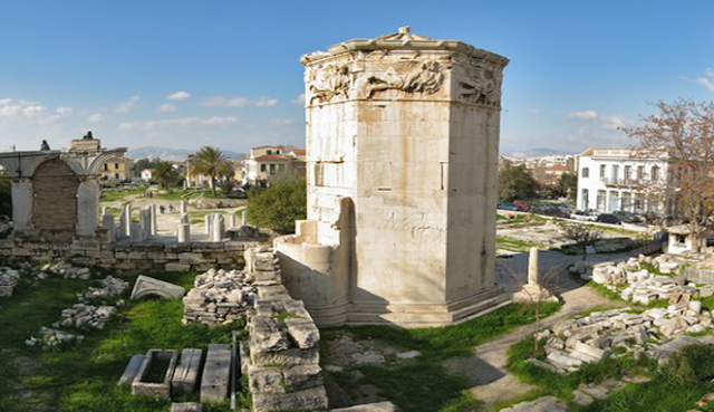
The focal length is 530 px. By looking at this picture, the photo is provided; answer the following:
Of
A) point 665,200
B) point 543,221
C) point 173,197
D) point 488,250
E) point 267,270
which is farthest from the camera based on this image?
point 173,197

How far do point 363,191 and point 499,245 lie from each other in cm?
1774

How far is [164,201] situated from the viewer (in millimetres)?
46219

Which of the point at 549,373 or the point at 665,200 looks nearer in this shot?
the point at 549,373

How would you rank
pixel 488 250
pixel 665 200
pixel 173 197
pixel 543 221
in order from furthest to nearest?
pixel 173 197 > pixel 543 221 > pixel 665 200 > pixel 488 250

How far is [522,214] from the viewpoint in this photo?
4031 centimetres

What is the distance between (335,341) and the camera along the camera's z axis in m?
10.2

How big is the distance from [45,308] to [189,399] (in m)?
5.11

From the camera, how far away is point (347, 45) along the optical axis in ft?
36.5

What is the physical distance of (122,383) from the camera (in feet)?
22.5

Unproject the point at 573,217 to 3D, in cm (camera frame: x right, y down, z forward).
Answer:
(1626, 84, 3978)

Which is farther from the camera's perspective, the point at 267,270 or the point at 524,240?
the point at 524,240

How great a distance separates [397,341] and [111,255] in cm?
756

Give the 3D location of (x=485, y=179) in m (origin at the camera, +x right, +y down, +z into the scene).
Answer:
(3.05, -0.63, 12.58)

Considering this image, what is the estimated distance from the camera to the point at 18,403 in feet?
21.3

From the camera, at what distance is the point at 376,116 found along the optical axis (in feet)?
36.8

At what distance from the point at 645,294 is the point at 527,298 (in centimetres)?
276

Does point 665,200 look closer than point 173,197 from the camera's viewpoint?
Yes

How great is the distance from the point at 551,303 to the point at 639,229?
22822 millimetres

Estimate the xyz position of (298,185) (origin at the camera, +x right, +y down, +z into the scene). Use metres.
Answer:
(-3.22, -1.11, 29.22)

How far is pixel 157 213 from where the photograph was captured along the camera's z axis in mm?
38062

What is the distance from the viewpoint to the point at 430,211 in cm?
1136

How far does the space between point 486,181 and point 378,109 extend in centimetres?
332
